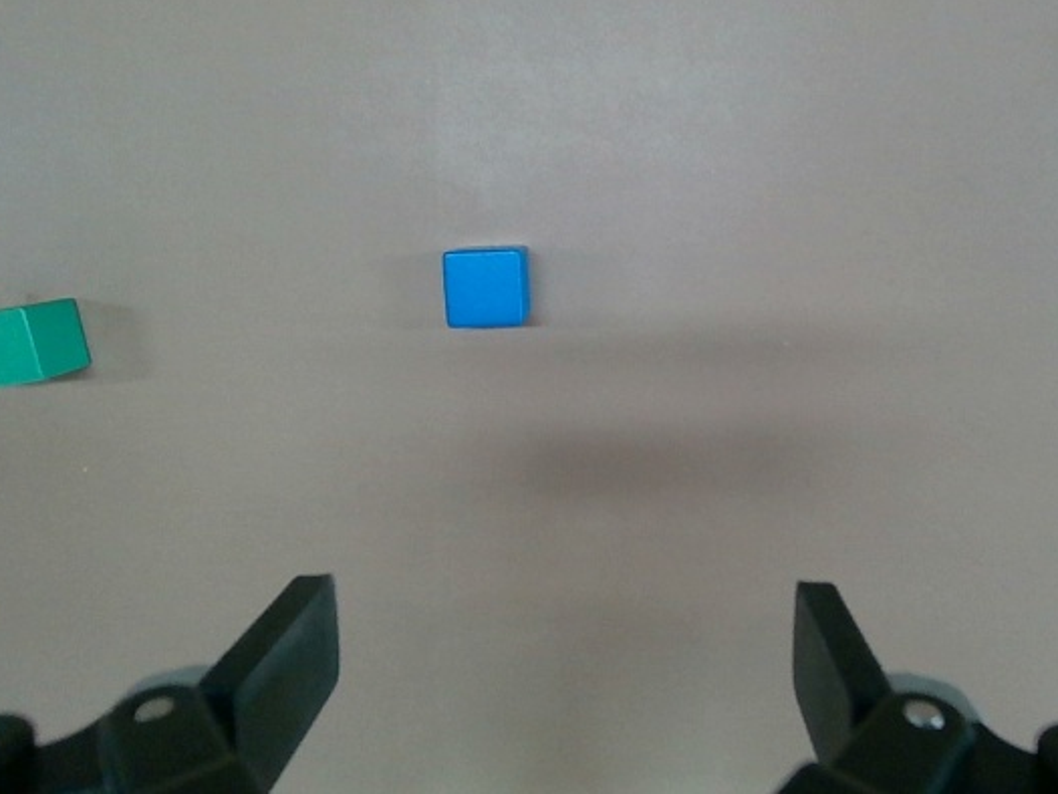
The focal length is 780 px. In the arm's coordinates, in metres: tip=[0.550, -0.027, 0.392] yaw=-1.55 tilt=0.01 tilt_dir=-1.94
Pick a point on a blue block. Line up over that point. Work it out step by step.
Blue block: pixel (486, 285)
Going straight down, the gripper lands at: (600, 332)
Gap right in the picture: about -0.071 m
Gap up in the picture: about 0.037 m
Picture right, in the arm's axes = (cos(yaw), sin(yaw)) = (cos(-1.55), sin(-1.55)) = (0.021, -1.000)
Picture up, in the arm's axes = (-sin(yaw), cos(yaw)) = (1.000, 0.021)
Move = gap right * picture right + gap up * picture up = -0.071 * (0.021, -1.000) + 0.037 * (1.000, 0.021) = (0.036, 0.072) m
Goal = tip + move = (0.550, -0.027) + (0.036, 0.072) = (0.586, 0.045) m
Length of the move = sqrt(0.036^2 + 0.072^2) = 0.080 m
Lined up before moving (within 0.02 m)? 0.080 >= 0.02, so no
